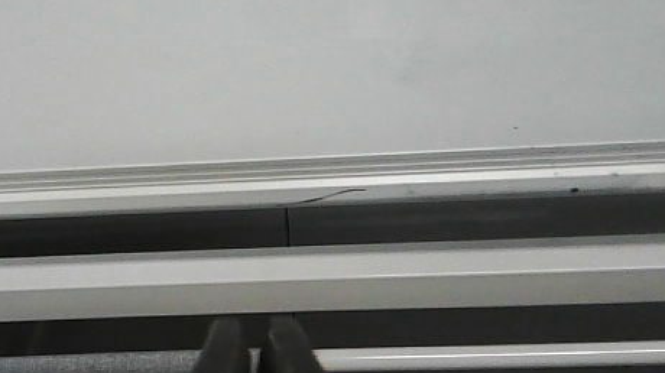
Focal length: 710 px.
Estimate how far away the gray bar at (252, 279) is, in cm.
29.3
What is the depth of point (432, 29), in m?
0.223
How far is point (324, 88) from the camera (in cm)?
23.6
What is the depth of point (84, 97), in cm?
24.1
